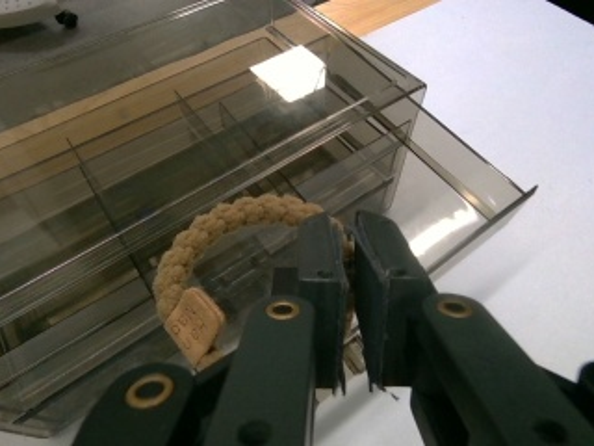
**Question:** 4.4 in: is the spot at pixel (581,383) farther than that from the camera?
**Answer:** No.

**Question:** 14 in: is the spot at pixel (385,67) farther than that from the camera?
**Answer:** No.

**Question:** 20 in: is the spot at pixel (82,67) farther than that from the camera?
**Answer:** No.

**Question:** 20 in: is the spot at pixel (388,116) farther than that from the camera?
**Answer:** No.

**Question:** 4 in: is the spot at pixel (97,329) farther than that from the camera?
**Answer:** Yes.

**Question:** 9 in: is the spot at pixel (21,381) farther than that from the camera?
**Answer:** No.

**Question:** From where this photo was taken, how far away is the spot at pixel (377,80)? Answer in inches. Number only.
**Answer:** 8

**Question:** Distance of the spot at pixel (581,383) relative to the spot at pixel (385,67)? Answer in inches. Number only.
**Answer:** 7

